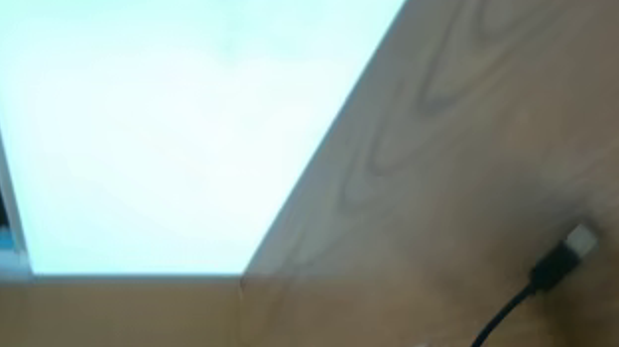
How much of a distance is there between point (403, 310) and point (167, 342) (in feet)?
2.104

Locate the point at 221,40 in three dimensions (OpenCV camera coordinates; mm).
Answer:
(-79, -119, 595)

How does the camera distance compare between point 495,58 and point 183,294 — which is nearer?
point 495,58

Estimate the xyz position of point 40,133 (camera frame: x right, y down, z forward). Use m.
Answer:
(-0.290, -0.042, 0.712)

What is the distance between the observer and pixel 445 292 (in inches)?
18.47

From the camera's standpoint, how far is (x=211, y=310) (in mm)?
1116

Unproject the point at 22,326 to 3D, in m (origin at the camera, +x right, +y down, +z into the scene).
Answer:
(-0.450, 0.241, 1.018)

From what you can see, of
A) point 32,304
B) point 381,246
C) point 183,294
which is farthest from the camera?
point 183,294

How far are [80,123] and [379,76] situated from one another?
32.6cm

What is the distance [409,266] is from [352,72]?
8.53 inches

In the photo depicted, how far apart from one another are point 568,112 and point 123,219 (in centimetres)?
69.8

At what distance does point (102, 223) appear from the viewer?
924mm

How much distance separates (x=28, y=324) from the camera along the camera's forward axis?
3.354ft

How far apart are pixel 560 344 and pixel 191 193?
59.6 cm

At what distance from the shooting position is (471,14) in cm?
45.9

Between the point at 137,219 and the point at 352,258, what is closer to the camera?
the point at 352,258

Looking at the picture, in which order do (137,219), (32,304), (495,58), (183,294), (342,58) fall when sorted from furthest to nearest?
1. (183,294)
2. (32,304)
3. (137,219)
4. (342,58)
5. (495,58)

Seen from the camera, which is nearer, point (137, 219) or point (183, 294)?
point (137, 219)

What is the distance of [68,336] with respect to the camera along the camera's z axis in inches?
40.60

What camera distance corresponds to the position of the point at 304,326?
31.24 inches

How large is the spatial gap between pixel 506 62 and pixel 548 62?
0.144 feet

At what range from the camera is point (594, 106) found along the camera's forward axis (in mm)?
337

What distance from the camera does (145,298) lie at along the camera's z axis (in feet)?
3.590
